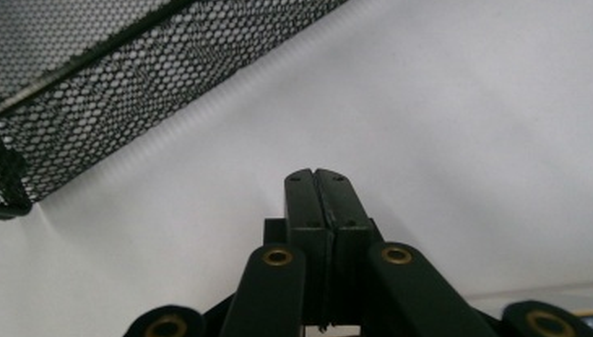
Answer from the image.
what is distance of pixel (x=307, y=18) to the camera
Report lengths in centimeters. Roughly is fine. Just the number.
15
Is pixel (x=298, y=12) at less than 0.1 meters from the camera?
nope
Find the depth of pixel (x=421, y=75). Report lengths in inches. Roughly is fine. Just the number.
6
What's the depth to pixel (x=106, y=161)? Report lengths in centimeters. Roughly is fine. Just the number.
15
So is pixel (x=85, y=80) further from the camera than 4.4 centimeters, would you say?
yep
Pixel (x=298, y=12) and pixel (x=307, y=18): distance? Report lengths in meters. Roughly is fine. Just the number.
0.01
